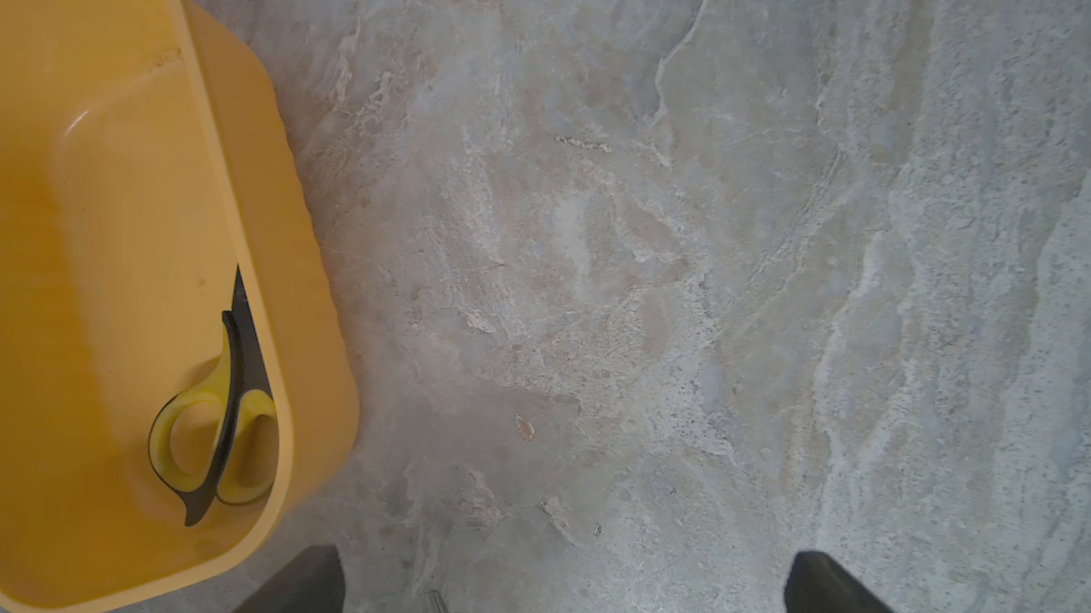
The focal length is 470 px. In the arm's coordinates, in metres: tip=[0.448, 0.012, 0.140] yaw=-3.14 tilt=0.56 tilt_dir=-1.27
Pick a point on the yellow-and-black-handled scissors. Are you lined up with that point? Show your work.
Yellow-and-black-handled scissors: at (233, 388)
Where the gripper would land: (615, 434)
Offset right in the picture ~ -0.185 m
Offset up in the picture ~ 0.016 m
Picture right, in the arm's axes = (cos(yaw), sin(yaw)) = (cos(-3.14), sin(-3.14)) = (-1.000, -0.002)
Picture up, in the arm's axes = (-sin(yaw), cos(yaw)) = (0.002, -1.000)
Move = offset right * picture right + offset up * picture up = -0.185 * (-1.000, -0.002) + 0.016 * (0.002, -1.000) = (0.185, -0.016) m
New position = tip + move = (0.448, 0.012) + (0.185, -0.016) = (0.633, -0.004) m
Length of the move = sqrt(0.185**2 + (-0.016)**2) = 0.186 m
Lined up (within 0.02 m)? 0.186 >= 0.02, so no
